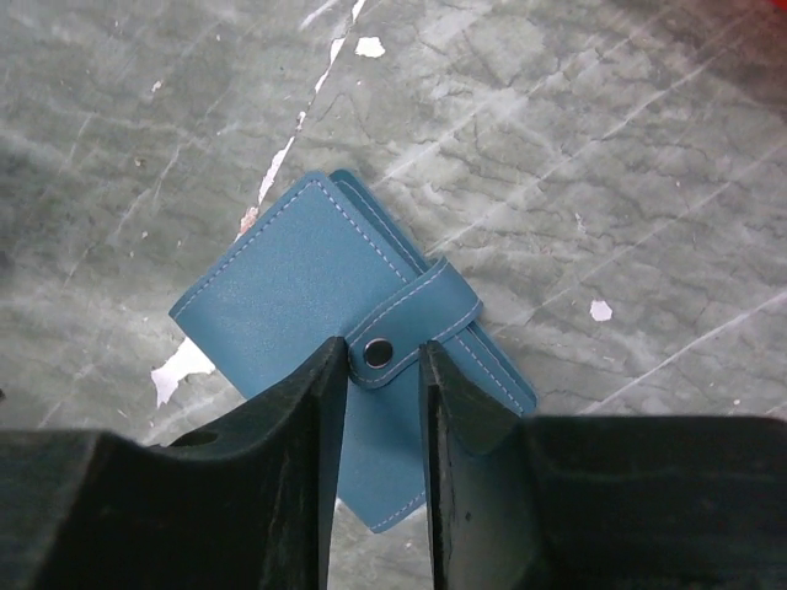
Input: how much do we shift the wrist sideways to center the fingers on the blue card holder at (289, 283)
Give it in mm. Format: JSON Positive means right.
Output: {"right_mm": -32}
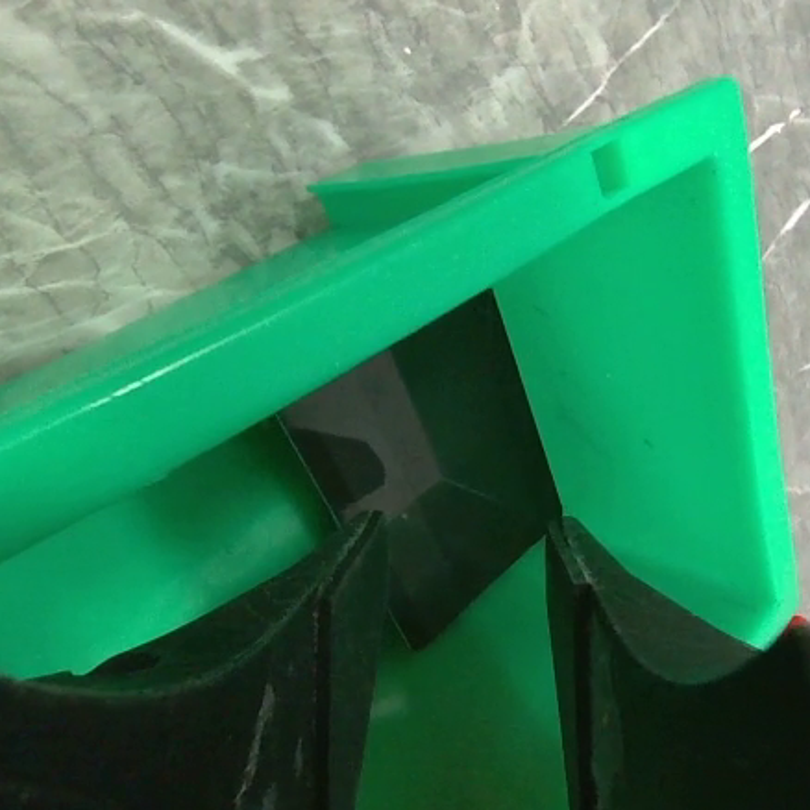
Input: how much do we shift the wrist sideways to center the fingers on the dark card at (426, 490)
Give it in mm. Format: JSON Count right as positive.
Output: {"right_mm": -13}
